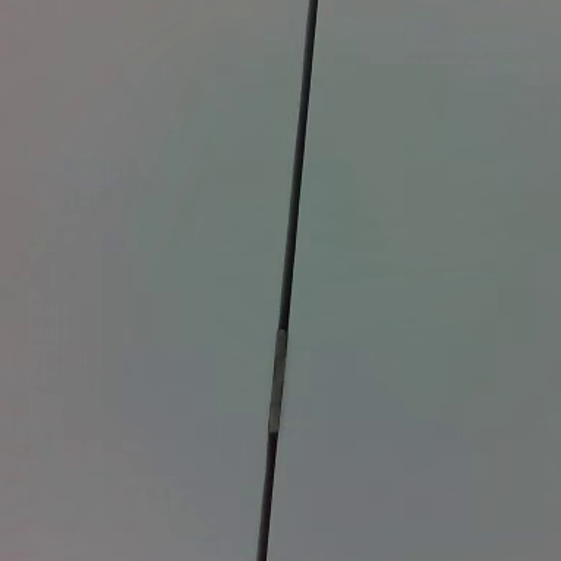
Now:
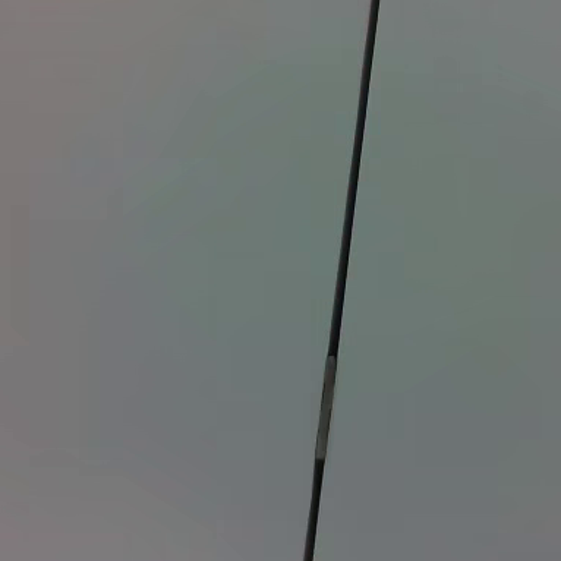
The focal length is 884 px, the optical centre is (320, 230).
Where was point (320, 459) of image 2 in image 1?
[273, 432]
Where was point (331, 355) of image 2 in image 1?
[282, 328]
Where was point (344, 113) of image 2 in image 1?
[288, 91]
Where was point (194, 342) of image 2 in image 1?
[145, 322]
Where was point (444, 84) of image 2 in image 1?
[385, 60]
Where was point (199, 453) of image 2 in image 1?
[154, 431]
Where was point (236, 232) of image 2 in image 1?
[184, 212]
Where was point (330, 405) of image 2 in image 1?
[282, 379]
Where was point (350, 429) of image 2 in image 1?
[302, 403]
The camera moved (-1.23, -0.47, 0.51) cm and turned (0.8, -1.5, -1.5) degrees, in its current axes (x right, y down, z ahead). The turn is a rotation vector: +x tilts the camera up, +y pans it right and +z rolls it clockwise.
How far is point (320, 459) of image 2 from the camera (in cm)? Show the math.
Match in image 1: (273, 432)
Lens distortion: small
Without the rotation = (273, 432) rotated by (-0.8, 1.5, 1.5) degrees = (291, 444)
Disparity in x = 291 - 320 = -29 px
Pixels from centre = 291 - 320 = -29 px
Depth = (focal length * move right - pixels from centre * move ahead) / disparity = (884 * (-1.23) - (-29) * 0.51) / (-29) = (-1087.32 - (-14.79)) / (-29) = -1072.53 / (-29) = 37.0 cm
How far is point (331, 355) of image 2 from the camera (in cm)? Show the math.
Match in image 1: (282, 328)
Lens distortion: small
Without the rotation = (282, 328) rotated by (-0.8, 1.5, 1.5) degrees = (302, 340)
Disparity in x = 302 - 331 = -29 px
Pixels from centre = 302 - 320 = -18 px
Depth = (focal length * move right - pixels from centre * move ahead) / disparity = (884 * (-1.23) - (-18) * 0.51) / (-29) = (-1087.32 - (-9.18)) / (-29) = -1078.14 / (-29) = 37.2 cm
